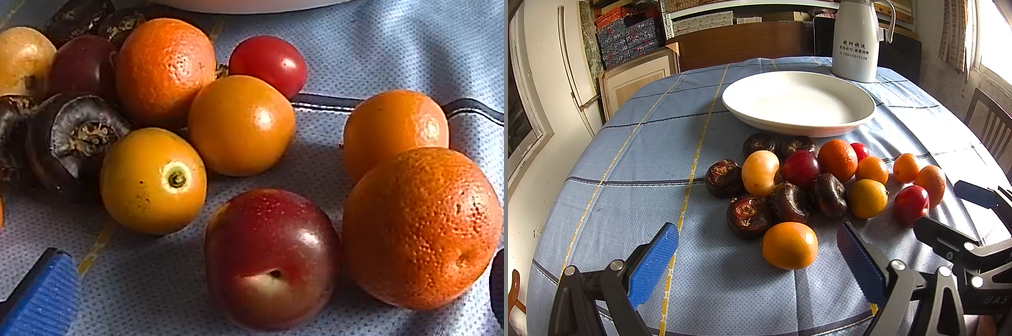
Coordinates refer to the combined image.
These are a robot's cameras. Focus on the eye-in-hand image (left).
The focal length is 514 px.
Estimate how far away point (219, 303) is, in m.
0.133
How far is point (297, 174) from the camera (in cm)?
19.0
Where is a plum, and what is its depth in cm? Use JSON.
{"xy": [271, 258], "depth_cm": 13.0}
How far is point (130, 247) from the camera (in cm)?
17.2
